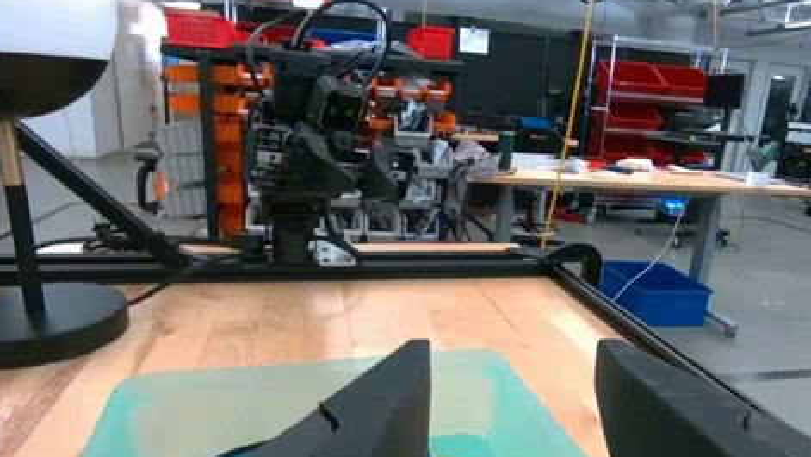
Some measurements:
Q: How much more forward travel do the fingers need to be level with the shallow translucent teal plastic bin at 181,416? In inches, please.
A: 8.1 inches
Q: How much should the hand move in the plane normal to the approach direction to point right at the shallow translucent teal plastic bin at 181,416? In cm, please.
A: left 19.1 centimetres and down 16.1 centimetres
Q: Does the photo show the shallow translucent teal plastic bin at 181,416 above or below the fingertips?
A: below
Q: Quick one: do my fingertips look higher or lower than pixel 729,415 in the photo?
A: higher
